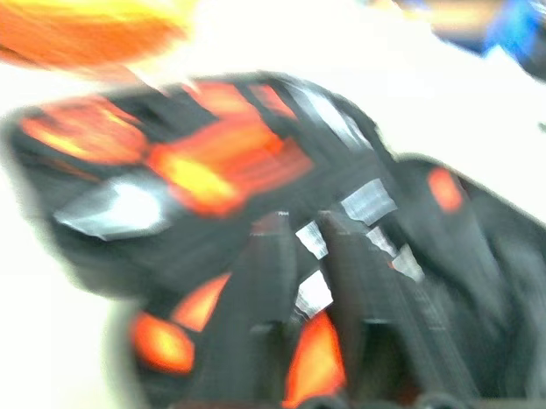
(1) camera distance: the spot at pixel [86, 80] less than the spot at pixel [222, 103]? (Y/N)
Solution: N
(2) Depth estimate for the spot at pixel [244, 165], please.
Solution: That's 19.2 cm.
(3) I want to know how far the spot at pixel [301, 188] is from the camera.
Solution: Roughly 18.7 cm from the viewpoint.
